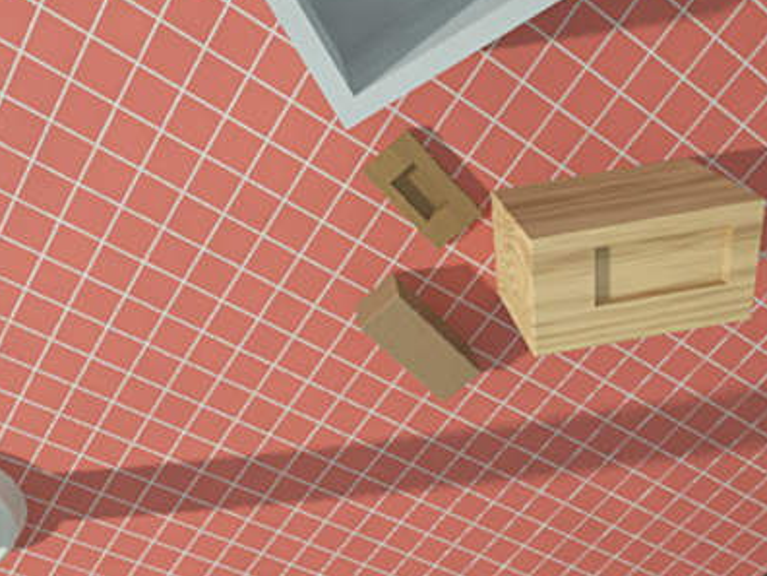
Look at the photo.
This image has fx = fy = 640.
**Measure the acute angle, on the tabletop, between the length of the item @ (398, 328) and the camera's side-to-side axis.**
48°

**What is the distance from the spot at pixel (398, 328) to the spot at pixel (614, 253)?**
4.8 inches

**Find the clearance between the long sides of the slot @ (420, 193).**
0.6 inches

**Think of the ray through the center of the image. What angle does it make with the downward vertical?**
28°

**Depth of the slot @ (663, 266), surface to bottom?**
0.2 inches

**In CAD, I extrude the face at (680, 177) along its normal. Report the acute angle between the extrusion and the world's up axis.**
90°

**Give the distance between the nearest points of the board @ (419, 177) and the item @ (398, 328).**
1.2 inches

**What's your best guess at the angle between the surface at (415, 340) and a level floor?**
0°

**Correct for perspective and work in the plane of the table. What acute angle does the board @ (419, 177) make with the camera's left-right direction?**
48°

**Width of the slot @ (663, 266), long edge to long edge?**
1.3 inches

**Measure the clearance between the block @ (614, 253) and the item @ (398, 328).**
1.4 inches

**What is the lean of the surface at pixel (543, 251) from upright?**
90°

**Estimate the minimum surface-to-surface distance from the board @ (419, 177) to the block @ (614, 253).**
0.3 inches

